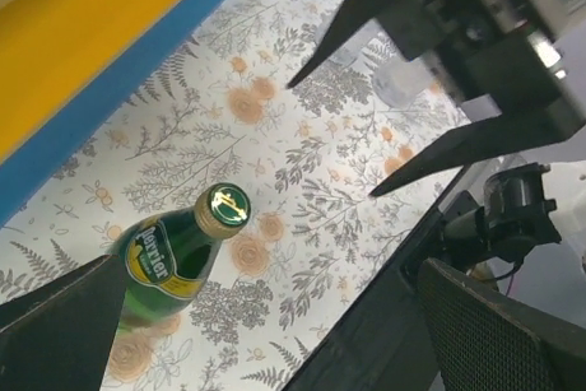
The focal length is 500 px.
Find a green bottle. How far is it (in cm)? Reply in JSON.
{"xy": [168, 251], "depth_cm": 28.7}
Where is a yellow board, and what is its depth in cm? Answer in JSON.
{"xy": [46, 43], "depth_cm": 28.7}
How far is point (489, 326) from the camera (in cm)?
9.9
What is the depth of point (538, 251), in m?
0.75
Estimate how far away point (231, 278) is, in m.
0.46
